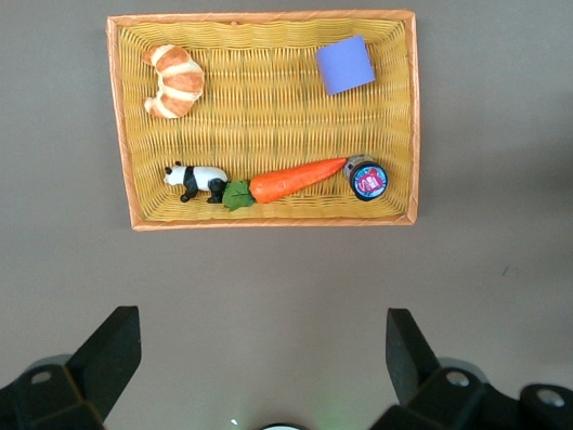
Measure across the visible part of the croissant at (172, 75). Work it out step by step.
Physical size ≈ 9.7 cm
Edges: (171, 44), (175, 117)
Size in the image = √((175 - 171)² + (117 - 44)²) = 73 px
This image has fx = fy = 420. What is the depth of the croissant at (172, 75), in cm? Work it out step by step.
Depth = focal length · physical size / size in the image = 420 · 9.7 / 73 = 55.8 cm
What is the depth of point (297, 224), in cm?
57.8
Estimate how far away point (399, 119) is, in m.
0.579
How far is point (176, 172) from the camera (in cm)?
60.0
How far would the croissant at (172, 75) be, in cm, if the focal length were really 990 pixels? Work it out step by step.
Depth = focal length · physical size / size in the image = 990 · 9.7 / 73 = 131.5 cm
